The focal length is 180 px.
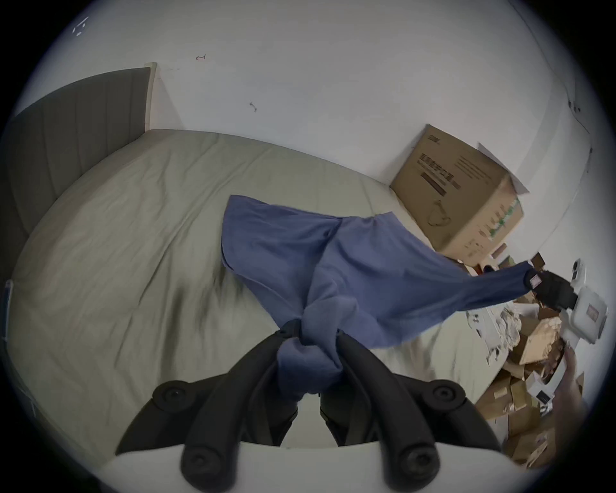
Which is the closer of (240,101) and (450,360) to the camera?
(450,360)

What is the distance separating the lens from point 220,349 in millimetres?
202

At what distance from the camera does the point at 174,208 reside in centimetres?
32.7

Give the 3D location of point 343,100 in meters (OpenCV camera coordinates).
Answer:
(0.176, -0.725, 0.704)

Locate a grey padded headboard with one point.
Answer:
(66, 132)

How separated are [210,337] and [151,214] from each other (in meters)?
0.289

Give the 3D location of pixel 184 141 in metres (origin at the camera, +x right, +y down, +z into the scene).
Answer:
(-0.518, -0.444, 0.565)

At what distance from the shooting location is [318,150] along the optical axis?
2.948 ft

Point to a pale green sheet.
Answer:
(117, 249)

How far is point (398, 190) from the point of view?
3.337 feet

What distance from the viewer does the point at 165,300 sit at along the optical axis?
209 millimetres

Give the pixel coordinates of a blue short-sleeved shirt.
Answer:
(349, 257)

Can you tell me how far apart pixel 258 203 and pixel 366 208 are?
42.6cm

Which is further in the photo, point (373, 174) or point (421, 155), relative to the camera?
point (373, 174)

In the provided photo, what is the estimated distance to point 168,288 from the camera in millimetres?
222

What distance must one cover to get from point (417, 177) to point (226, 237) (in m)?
1.026

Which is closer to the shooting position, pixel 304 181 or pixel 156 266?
pixel 156 266

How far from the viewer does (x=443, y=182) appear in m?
0.705

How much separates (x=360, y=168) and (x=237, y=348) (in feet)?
3.529

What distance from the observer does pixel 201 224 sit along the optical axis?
0.329 m
